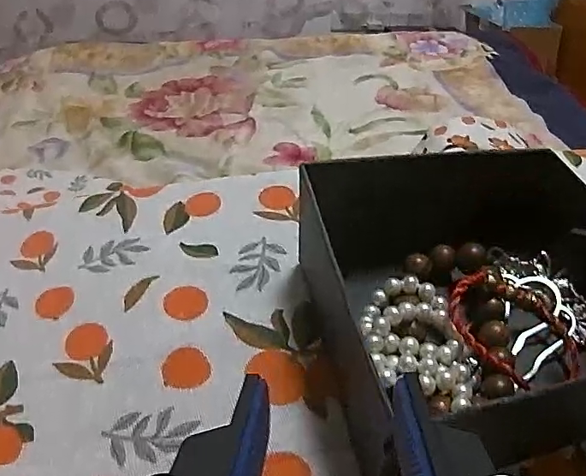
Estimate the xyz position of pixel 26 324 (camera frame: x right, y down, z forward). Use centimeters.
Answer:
(-12.8, 4.0, 22.7)

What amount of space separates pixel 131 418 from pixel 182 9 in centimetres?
194.2

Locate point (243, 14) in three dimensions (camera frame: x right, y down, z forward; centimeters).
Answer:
(-20.3, -86.7, 191.9)

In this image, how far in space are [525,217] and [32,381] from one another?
24.8cm

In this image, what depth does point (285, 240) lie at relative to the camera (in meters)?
0.272

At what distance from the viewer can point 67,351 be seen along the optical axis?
216 mm

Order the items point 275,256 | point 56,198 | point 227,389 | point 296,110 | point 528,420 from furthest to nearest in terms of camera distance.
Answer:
point 296,110, point 56,198, point 275,256, point 227,389, point 528,420

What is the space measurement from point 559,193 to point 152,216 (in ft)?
0.705

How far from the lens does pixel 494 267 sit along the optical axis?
0.728 feet

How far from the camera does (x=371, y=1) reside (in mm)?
1958

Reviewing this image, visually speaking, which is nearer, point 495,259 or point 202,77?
point 495,259

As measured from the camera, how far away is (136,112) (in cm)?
102.5

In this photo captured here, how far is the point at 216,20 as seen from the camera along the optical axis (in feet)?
6.260

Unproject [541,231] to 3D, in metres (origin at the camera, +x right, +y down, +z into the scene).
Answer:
(0.126, -0.004, 0.247)

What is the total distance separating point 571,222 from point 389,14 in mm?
2005

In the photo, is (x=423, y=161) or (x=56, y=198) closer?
(x=423, y=161)

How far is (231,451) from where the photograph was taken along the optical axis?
3.47 inches

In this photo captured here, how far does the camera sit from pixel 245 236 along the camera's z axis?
0.901 ft

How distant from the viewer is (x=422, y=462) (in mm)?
84

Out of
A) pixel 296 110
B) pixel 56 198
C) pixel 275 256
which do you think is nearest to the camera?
pixel 275 256

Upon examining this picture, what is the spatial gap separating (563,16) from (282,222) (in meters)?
1.875

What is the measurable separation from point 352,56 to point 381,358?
117.4 centimetres

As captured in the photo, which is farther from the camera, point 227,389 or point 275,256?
point 275,256
